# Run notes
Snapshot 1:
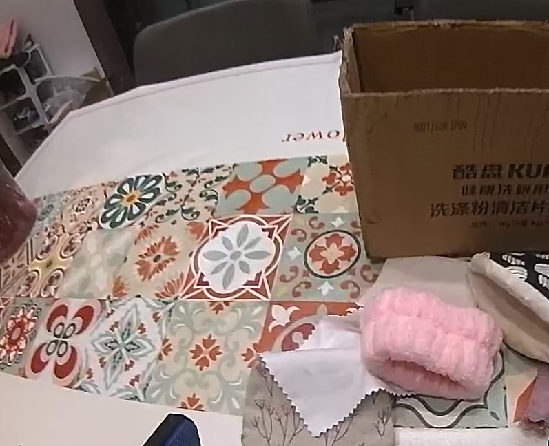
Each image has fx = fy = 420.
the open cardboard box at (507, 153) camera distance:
24 cm
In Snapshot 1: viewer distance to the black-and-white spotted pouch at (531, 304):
21 cm
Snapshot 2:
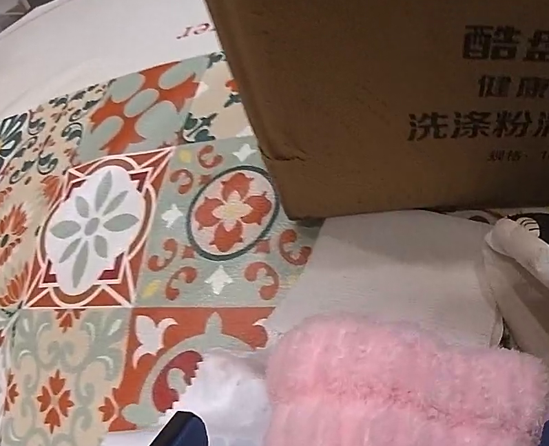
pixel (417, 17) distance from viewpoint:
10 cm
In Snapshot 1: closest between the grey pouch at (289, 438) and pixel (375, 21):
the grey pouch at (289, 438)
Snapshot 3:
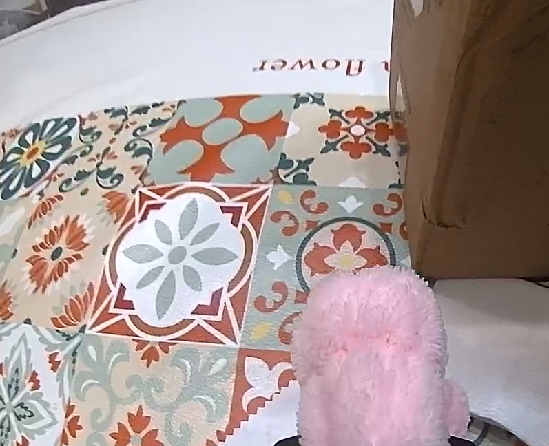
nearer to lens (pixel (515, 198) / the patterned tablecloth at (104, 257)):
pixel (515, 198)
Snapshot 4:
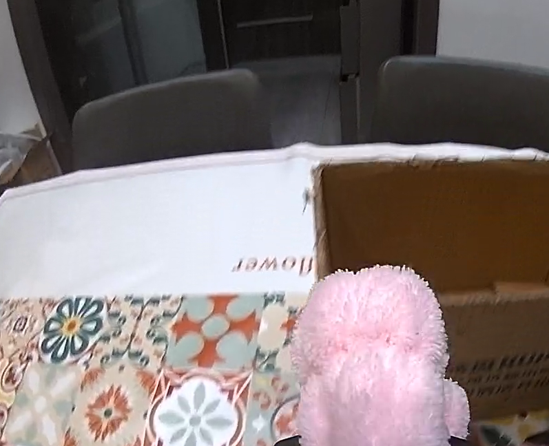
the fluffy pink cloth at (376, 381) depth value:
8 cm
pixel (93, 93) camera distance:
170 cm
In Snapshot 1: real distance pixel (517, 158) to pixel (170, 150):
46 cm
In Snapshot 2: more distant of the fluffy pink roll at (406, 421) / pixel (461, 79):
pixel (461, 79)
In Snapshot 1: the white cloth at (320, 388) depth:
26 cm
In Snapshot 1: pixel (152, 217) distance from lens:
49 cm
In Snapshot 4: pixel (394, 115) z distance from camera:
66 cm
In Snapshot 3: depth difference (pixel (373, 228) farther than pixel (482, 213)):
7 cm
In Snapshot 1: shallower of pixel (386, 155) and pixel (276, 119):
pixel (386, 155)
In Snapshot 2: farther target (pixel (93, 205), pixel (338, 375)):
pixel (93, 205)
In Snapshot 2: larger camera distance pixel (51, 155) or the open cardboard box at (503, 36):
pixel (51, 155)
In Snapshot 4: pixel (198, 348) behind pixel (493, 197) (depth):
7 cm
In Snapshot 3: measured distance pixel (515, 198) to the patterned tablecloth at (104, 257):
22 cm
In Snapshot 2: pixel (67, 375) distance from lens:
19 cm
